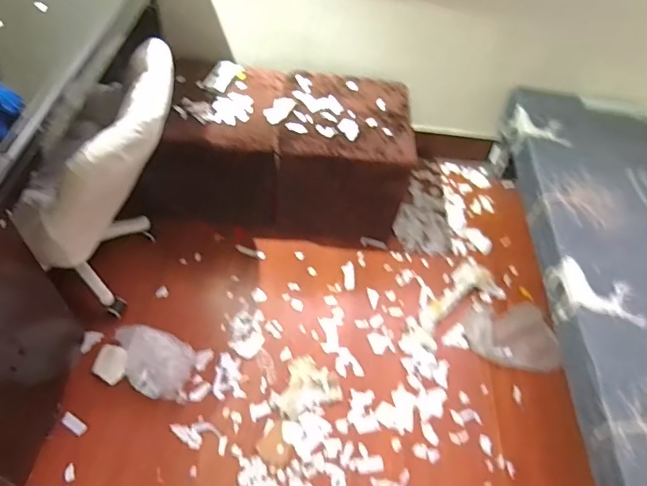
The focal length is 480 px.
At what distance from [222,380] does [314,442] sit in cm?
30.1

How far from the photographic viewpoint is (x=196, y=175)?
1.50 meters

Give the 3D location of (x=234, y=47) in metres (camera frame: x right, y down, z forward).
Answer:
(-0.303, -0.663, 1.624)

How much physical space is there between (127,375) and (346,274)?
706 mm

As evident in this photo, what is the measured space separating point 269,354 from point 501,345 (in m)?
0.69

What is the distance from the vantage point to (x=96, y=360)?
130.5cm

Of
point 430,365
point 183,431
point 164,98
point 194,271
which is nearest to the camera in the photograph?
point 164,98

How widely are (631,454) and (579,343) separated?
0.819 ft

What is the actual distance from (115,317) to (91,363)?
154 millimetres

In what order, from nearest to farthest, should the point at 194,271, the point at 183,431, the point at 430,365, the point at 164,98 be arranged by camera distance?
the point at 164,98 < the point at 183,431 < the point at 430,365 < the point at 194,271

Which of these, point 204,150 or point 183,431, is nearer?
point 183,431

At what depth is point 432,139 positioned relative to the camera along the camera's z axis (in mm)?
1957

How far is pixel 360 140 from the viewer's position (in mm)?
1403

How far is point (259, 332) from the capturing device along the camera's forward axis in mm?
1412

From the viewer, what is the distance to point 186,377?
128.3 cm

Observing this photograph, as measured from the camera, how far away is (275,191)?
4.885 ft

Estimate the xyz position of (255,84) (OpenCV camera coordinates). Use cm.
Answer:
(-22.6, -52.5, 158.0)

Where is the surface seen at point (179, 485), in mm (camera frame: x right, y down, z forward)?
(-347, 583, 1149)

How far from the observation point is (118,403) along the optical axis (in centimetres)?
125.6

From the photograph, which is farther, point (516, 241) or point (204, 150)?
point (516, 241)

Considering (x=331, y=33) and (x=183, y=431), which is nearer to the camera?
(x=183, y=431)

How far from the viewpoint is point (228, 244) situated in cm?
159.2

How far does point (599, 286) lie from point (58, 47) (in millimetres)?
1397
